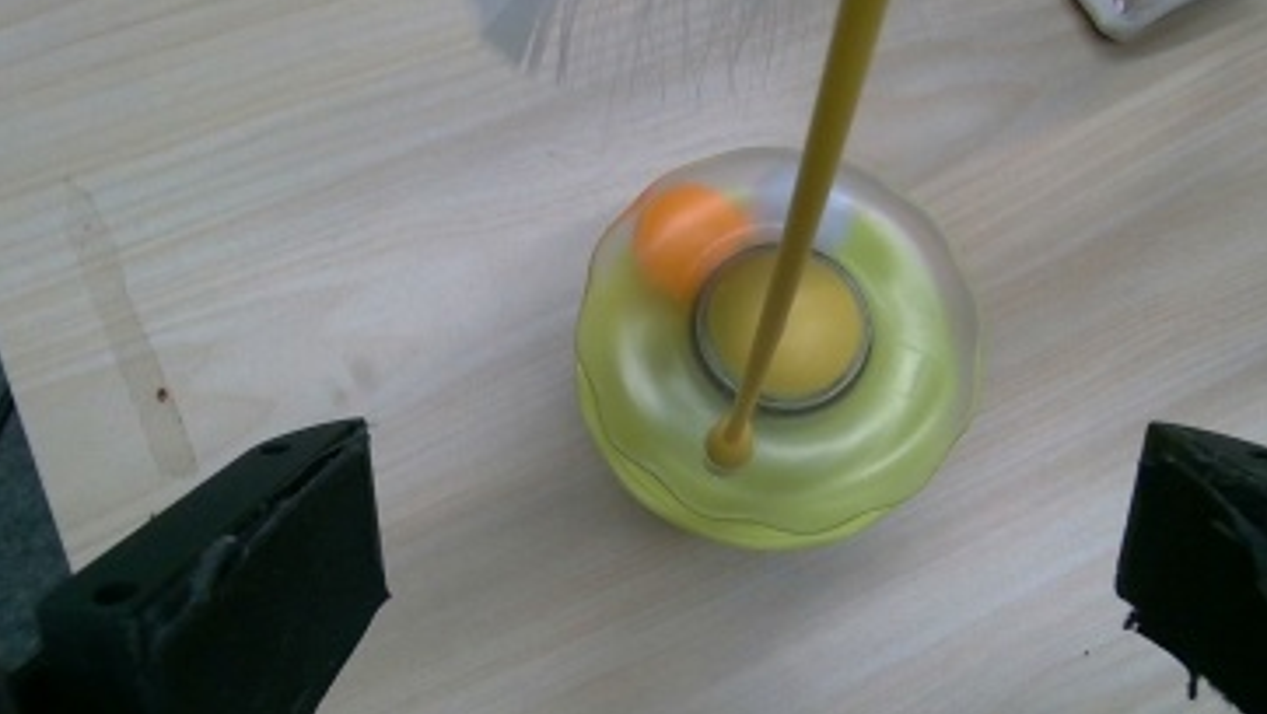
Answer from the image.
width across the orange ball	1.0 inches
